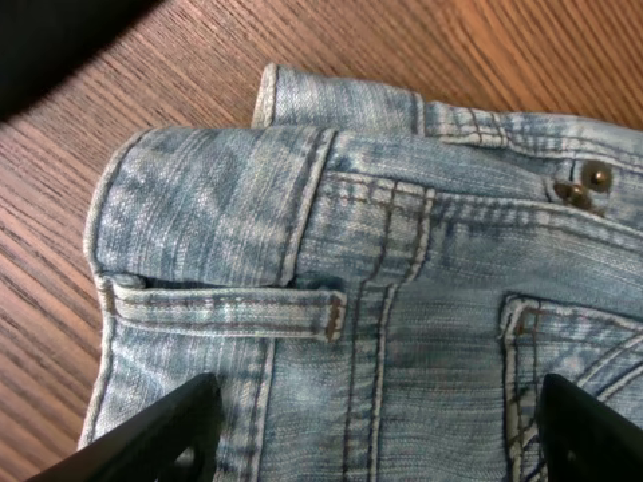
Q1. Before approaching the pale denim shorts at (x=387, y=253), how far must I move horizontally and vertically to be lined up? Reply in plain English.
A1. Jog 0.2 cm to the right and 2.6 cm up.

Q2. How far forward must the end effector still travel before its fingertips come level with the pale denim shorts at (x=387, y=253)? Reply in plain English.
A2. About 1.7 cm, forward only.

